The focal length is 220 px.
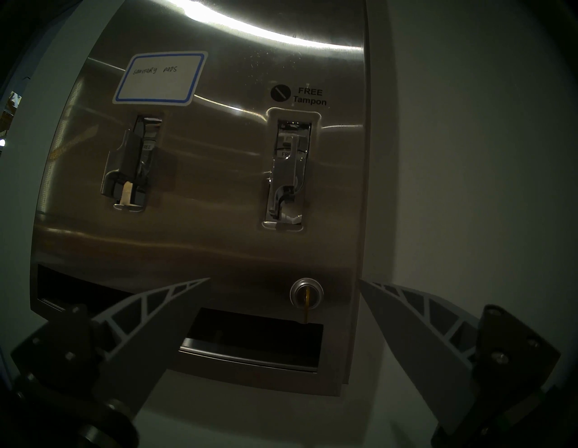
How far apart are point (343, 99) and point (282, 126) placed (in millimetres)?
55

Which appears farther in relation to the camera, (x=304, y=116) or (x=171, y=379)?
(x=171, y=379)

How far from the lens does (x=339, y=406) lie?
191 mm

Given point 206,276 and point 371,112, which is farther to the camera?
point 371,112

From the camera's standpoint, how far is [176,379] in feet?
0.650

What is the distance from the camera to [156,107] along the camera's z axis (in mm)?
170

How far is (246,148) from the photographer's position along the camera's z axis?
165mm

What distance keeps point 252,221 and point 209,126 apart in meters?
0.084

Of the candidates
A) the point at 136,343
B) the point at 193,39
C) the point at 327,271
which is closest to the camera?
the point at 136,343

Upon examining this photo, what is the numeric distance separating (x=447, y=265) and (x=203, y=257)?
230mm

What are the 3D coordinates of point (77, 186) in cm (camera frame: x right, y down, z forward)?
(-18.5, -3.2, 16.6)

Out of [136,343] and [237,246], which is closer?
[136,343]

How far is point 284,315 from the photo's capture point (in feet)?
0.489

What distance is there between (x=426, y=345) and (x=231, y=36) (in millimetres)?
256

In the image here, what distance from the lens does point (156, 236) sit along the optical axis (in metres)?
0.160

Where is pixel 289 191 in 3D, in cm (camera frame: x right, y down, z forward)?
(0.3, -2.1, 15.4)

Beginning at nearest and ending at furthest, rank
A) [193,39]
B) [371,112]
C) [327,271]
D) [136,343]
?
1. [136,343]
2. [327,271]
3. [193,39]
4. [371,112]

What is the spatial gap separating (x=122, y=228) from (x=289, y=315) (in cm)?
14.6

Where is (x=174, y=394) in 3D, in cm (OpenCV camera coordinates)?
(-11.5, 17.9, 19.6)

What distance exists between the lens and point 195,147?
166 millimetres

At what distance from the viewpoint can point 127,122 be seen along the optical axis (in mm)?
170

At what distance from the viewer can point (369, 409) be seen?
0.189 metres

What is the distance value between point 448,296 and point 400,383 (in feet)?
0.329
